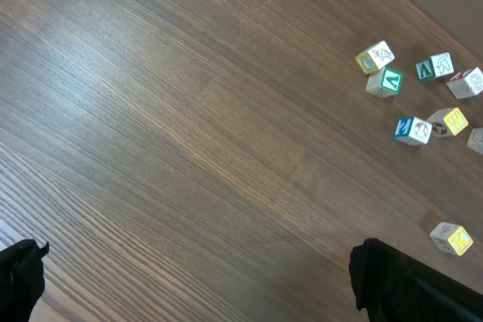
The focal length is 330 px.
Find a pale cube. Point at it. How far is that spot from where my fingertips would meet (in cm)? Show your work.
Where the fingertips would meet: at (198, 257), depth ≈ 9.5 cm
Pale cube: at (449, 236), depth ≈ 44.1 cm
Ahead = object depth - fingertip depth = 44.1 - 9.5 = 34.6 cm
Right of the fingertips ≈ 34.1 cm
Down from the fingertips ≈ 9.5 cm
Total distance = √(ahead² + right² + down²) = √(34.6² + 34.1² + 9.5²) = 49.5 cm
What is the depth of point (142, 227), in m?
0.41
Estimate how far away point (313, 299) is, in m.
0.43
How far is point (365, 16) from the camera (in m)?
0.48
